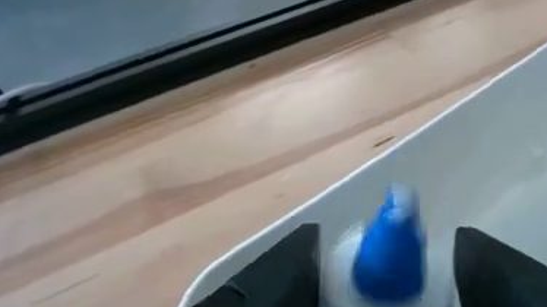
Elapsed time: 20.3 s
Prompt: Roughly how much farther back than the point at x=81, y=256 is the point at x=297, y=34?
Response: 91 mm.

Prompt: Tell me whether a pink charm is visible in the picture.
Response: No, there isn't one in view.

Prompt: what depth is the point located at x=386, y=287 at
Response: 88 mm.

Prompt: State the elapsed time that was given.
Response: The elapsed time is 20.3 s.

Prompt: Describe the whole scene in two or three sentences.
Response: A blurry blue object with a pale tip sits between two dark gripper fingers at the bottom of the view, over a white surface with a raised, rounded edge. Beside it is a light wood-grain surface, and beyond that a dark strip runs diagonally along a grey area.

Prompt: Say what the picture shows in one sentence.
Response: The picture shows a close view from a gripper of a blurred blue item over a white surface, next to light-coloured wood.

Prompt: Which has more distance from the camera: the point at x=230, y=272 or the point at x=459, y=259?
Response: The point at x=230, y=272.

